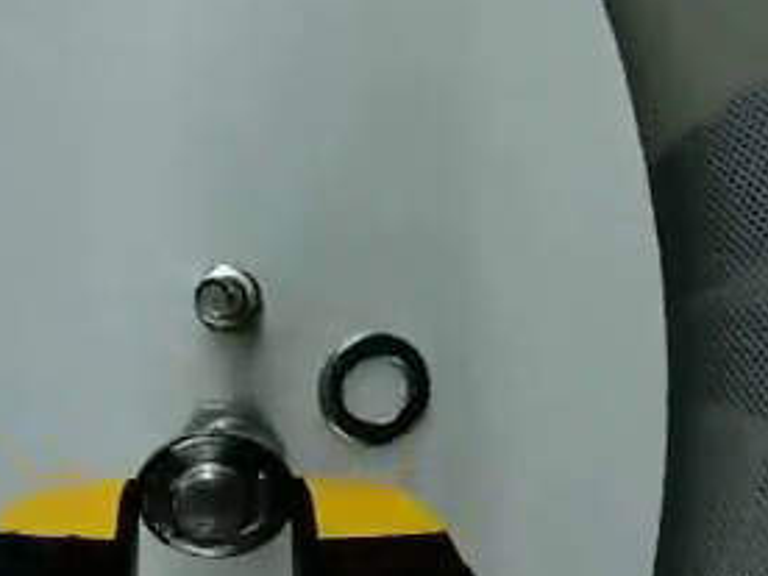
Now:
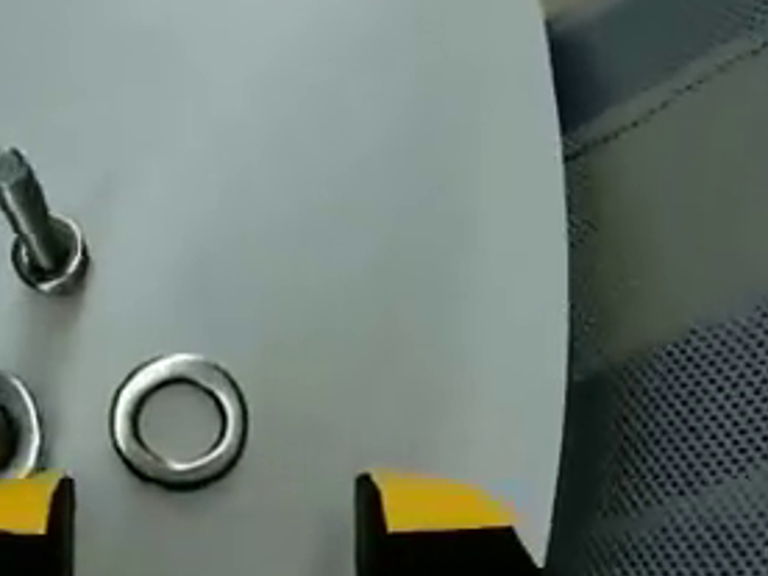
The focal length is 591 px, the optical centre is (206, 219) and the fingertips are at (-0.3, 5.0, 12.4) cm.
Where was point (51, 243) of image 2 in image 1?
[232, 300]
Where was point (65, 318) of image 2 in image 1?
[252, 342]
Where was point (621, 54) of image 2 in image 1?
out of view
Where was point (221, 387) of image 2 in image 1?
[398, 351]
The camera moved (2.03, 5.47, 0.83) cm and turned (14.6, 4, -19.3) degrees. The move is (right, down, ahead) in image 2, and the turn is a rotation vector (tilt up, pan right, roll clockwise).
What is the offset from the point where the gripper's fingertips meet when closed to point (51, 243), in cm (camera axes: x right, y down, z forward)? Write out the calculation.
Same point in image 1: (232, 300)
Lens distortion: small
With the camera's turn undone = (232, 300) rotated by (-14.6, -4, 19.3) degrees = (135, 457)
Disparity in y = 457 - 243 = 214 px
Pixels from centre = 457 - 219 = 238 px
Depth = (focal length × move down - pixels from centre × move ahead) / disparity = (591 × 5.47 - 238 × 0.83) / 214 = (3232.77 - 197.54) / 214 = 3035.23 / 214 = 14.2 cm
Right of the camera = (x - centre x) × depth / focal length = (51 - 206) × 14.2 / 591 = -3.7 cm
Down from the camera = (y - centre y) × depth / focal length = (243 - 219) × 14.2 / 591 = 0.6 cm
Offset = (right, down, depth) - fingertips = (-3.7, 0.6, 14.2) - (-0.3, 5.0, 12.4) = (-3.4, -4.4, 1.8) cm
Would the fingertips close on that exact spot? no
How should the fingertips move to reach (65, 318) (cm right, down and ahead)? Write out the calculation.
Same point in image 1: (252, 342)
Lens distortion: small
With the camera's turn undone = (252, 342) rotated by (-14.6, -4, 19.3) degrees = (139, 511)
Disparity in y = 511 - 318 = 193 px
Pixels from centre = 511 - 219 = 292 px
Depth = (focal length × move down - pixels from centre × move ahead) / disparity = (591 × 5.47 - 292 × 0.83) / 193 = (3232.77 - 242.36) / 193 = 2990.41 / 193 = 15.5 cm
Right of the camera = (x - centre x) × depth / focal length = (65 - 206) × 15.5 / 591 = -3.7 cm
Down from the camera = (y - centre y) × depth / focal length = (318 - 219) × 15.5 / 591 = 2.6 cm
Offset = (right, down, depth) - fingertips = (-3.7, 2.6, 15.5) - (-0.3, 5.0, 12.4) = (-3.4, -2.4, 3.1) cm
Would the fingertips close on that exact spot? no
